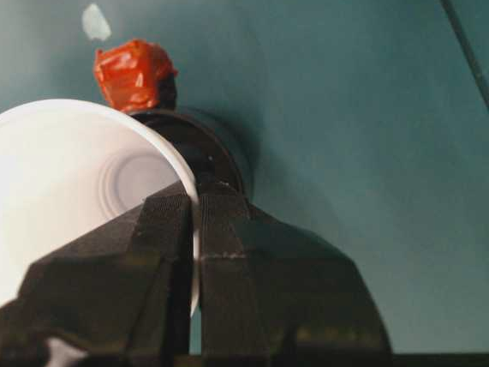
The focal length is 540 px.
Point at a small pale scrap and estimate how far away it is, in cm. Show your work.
Location: (96, 27)
Opposite edges: (85, 8), (103, 40)
Size in pixels = sqrt((103 - 85)**2 + (40 - 8)**2) = 37 px
Real size ~ 1.8 cm
Depth = focal length * real size / size in pixels = 540 * 1.8 / 37 = 26.3 cm
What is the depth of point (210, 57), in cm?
25.9
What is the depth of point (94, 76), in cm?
26.6
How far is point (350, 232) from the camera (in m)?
0.266
